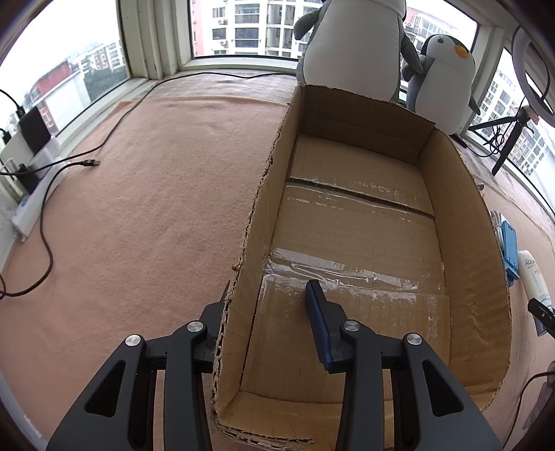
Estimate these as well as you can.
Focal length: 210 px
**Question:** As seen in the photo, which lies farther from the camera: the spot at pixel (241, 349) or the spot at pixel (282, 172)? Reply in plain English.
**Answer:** The spot at pixel (282, 172) is the farther one.

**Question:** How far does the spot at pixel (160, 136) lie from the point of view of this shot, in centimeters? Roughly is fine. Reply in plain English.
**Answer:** That's 22 cm.

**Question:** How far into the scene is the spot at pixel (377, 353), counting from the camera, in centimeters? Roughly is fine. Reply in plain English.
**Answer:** 6 cm from the camera.

